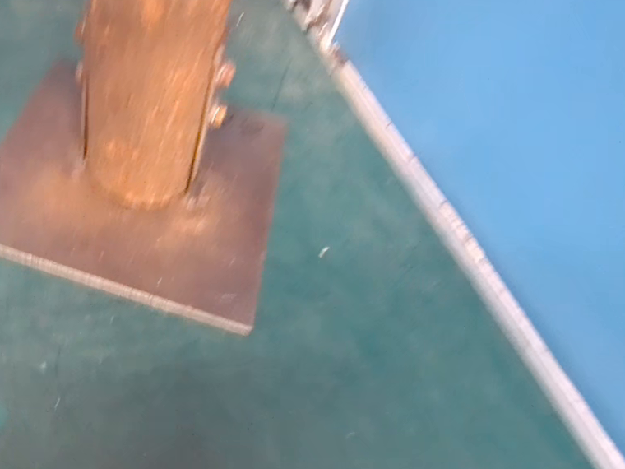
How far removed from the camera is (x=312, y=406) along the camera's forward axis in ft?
0.805

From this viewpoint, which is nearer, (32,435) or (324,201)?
(32,435)

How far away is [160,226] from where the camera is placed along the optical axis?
0.274m

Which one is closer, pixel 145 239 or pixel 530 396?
pixel 145 239

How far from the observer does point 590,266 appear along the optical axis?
35.8cm

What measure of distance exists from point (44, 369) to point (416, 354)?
0.171 m

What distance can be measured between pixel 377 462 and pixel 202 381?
0.076 metres

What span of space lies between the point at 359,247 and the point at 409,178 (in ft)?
0.236

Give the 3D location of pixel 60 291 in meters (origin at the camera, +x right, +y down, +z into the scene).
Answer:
(-0.112, 0.023, 0.230)

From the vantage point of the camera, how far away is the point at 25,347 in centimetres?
20.7

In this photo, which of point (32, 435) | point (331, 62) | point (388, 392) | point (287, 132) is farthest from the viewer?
point (331, 62)

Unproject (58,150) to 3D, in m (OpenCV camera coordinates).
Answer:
(-0.137, -0.045, 0.283)

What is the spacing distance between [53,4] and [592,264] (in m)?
0.363

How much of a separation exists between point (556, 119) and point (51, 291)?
0.290m

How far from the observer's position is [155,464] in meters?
0.201

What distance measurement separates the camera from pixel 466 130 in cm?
42.1

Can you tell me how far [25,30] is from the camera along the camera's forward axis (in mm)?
342

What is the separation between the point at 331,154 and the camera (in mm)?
364

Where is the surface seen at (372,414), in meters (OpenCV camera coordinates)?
(0.023, 0.072, 0.255)

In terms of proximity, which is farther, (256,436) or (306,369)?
(306,369)

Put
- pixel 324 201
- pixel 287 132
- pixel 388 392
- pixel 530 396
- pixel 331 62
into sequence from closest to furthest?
pixel 388 392
pixel 530 396
pixel 324 201
pixel 287 132
pixel 331 62

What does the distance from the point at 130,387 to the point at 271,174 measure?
0.154 meters

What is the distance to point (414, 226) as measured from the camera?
34.5cm
